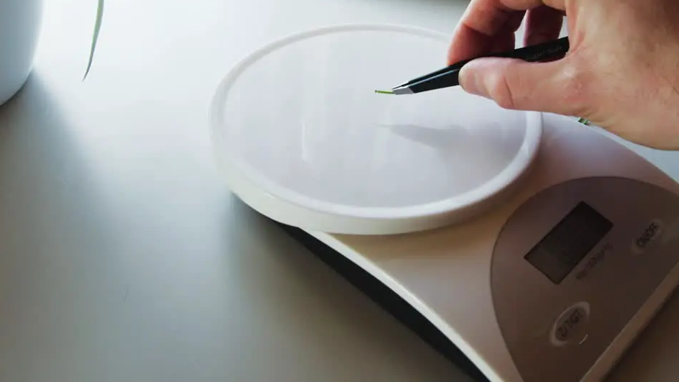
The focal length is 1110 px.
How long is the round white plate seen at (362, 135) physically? About 14.1 centimetres.
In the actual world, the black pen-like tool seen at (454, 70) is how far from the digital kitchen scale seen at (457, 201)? About 6.7 centimetres.
